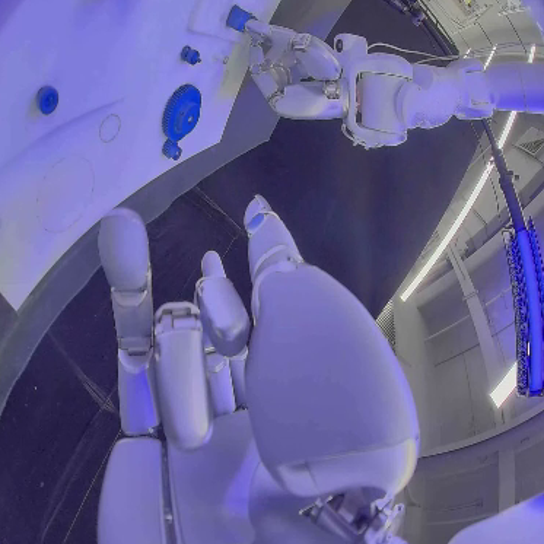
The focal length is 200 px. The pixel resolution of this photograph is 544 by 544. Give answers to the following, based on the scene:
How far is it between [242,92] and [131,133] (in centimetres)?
24.6

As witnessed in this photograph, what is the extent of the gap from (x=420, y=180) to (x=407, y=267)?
1.372 ft

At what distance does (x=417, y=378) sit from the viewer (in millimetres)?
1568

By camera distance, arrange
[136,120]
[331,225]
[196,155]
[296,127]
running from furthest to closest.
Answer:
[331,225], [296,127], [196,155], [136,120]

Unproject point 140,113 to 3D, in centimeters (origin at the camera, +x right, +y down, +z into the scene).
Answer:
(-13.1, -13.2, 15.0)

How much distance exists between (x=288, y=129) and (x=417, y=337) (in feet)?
7.511

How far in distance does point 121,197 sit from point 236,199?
0.815m

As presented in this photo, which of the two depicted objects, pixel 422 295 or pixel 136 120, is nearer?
pixel 136 120

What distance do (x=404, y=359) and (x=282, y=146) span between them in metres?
1.815

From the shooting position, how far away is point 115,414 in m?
0.467

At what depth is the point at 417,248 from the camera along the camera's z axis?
92.2 cm

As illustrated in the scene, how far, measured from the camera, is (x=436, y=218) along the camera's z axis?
31.88 inches

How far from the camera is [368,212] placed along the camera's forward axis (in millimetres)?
895

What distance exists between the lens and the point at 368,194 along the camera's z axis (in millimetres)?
854

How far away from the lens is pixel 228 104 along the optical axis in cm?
29.9

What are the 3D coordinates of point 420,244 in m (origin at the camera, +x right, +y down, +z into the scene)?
(0.818, -0.136, 0.903)

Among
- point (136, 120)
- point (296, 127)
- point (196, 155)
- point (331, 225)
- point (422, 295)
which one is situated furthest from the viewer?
point (422, 295)

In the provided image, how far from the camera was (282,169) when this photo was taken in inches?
34.61

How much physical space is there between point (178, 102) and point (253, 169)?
0.755m

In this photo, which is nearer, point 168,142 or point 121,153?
point 121,153

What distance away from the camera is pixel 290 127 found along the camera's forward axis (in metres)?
0.773

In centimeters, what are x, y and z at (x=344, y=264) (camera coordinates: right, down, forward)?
(41.2, -3.6, 107.0)
